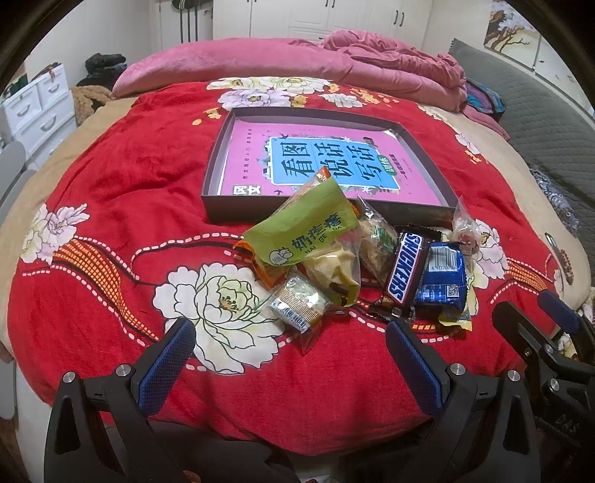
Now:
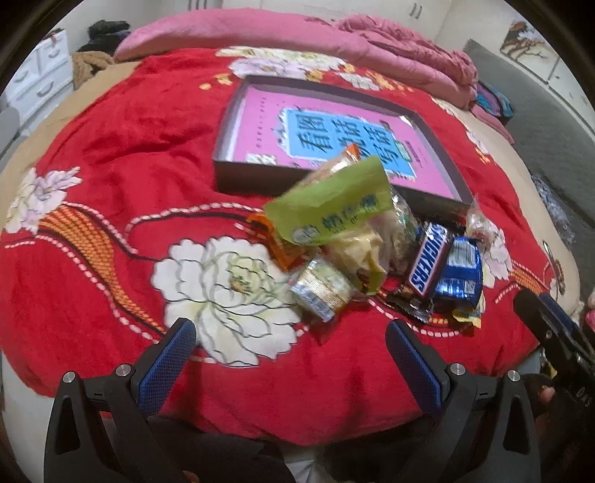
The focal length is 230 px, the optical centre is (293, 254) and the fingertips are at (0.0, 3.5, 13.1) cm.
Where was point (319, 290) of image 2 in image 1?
[294, 305]
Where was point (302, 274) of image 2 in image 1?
[280, 291]
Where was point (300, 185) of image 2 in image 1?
[277, 212]
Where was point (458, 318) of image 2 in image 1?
[445, 323]
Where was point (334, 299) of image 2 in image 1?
[309, 312]
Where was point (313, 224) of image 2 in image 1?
[285, 246]
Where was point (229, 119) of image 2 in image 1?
[217, 154]
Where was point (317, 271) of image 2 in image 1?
[293, 288]
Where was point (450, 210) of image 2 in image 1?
[435, 216]
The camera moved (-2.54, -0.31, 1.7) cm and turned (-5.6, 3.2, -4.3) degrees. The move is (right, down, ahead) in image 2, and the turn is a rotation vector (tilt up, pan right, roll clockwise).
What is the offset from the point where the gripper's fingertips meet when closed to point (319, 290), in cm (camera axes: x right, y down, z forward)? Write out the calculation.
In image 1: (294, 305)
Lens distortion: small
Corrected for the turn = (294, 305) rotated by (5.6, -3.2, 4.3) degrees = (278, 281)
Shift in x = 278 - 319 = -41 px
Pixels from centre = 278 - 293 = -15 px
Depth = (focal length · move right - pixels from centre · move ahead) / shift = (230 · (-2.54) - (-15) · 1.7) / (-41) = (-584.2 - (-25.5)) / (-41) = -558.7 / (-41) = 13.6 cm
Right of the camera = (x - centre x) · depth / focal length = (319 - 293) · 13.6 / 230 = 1.5 cm
Down from the camera = (y - centre y) · depth / focal length = (290 - 254) · 13.6 / 230 = 2.1 cm
From the fingertips = (right, down, depth) - fingertips = (1.5, 2.1, 13.6) - (0.0, 3.5, 13.1) = (1.5, -1.4, 0.5) cm
Would closing now pinch that exact spot? maybe
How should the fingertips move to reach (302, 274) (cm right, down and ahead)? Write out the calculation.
In image 1: (280, 291)
Lens distortion: small
Corrected for the turn = (280, 291) rotated by (5.6, -3.2, 4.3) degrees = (265, 267)
Shift in x = 265 - 302 = -37 px
Pixels from centre = 265 - 293 = -28 px
Depth = (focal length · move right - pixels from centre · move ahead) / shift = (230 · (-2.54) - (-28) · 1.7) / (-37) = (-584.2 - (-47.6)) / (-37) = -536.6 / (-37) = 14.5 cm
Right of the camera = (x - centre x) · depth / focal length = (302 - 293) · 14.5 / 230 = 0.6 cm
Down from the camera = (y - centre y) · depth / focal length = (274 - 254) · 14.5 / 230 = 1.3 cm
From the fingertips = (right, down, depth) - fingertips = (0.6, 1.3, 14.5) - (0.0, 3.5, 13.1) = (0.6, -2.2, 1.4) cm
Would closing now pinch that exact spot? no
